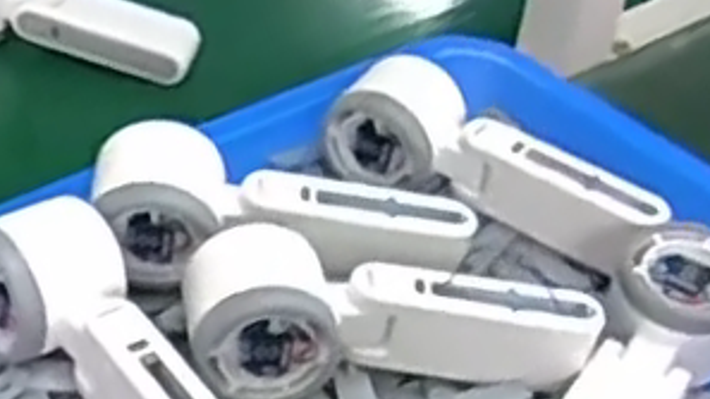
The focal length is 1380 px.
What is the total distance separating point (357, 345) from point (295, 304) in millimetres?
47

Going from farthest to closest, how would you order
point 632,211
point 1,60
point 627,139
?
point 1,60, point 627,139, point 632,211

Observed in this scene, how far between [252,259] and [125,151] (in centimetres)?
8.5

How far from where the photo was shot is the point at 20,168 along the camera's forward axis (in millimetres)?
850

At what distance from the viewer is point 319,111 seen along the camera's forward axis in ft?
2.320

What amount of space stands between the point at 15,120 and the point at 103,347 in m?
0.354

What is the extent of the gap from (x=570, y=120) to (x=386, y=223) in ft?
0.594

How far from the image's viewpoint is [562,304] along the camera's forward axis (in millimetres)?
581

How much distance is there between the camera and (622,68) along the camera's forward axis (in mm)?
877

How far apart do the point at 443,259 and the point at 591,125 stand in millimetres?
171

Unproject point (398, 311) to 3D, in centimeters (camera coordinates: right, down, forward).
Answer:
(1.7, 4.6, 56.8)

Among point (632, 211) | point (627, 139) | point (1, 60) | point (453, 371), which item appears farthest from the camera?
point (1, 60)

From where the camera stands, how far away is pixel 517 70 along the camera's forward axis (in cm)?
77.0

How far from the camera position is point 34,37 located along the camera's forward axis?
796 millimetres

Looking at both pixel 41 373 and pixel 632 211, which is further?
pixel 632 211

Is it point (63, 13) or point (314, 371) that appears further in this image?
point (63, 13)

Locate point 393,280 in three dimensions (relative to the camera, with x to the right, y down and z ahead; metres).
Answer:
(0.015, 0.033, 0.567)

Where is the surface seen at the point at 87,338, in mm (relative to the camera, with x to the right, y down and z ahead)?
(-104, 54, 530)

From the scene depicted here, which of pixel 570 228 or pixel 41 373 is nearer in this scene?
pixel 41 373

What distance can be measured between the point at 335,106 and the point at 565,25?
0.677ft

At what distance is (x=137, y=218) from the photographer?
59.0cm

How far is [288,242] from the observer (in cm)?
56.9

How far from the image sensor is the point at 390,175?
691 mm
